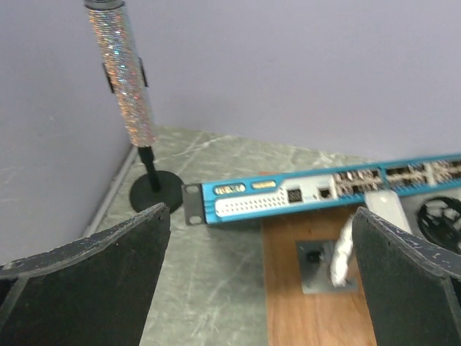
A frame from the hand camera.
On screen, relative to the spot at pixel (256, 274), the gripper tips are higher.
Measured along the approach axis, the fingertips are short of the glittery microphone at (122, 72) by 0.238 metres.
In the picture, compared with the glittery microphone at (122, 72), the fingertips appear lower.
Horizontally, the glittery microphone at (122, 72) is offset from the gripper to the left.
